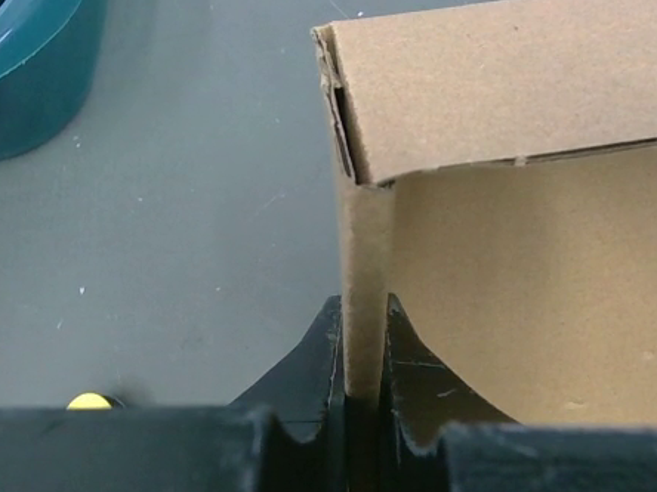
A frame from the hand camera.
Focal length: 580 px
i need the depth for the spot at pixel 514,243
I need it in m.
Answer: 0.160m
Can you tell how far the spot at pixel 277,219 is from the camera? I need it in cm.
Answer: 27.9cm
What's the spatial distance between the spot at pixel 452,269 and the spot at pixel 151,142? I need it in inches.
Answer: 8.1in
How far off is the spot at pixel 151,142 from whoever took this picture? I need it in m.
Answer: 0.308m
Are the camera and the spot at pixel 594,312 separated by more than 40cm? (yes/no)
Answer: No
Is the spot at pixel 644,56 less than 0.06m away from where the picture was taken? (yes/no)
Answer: No
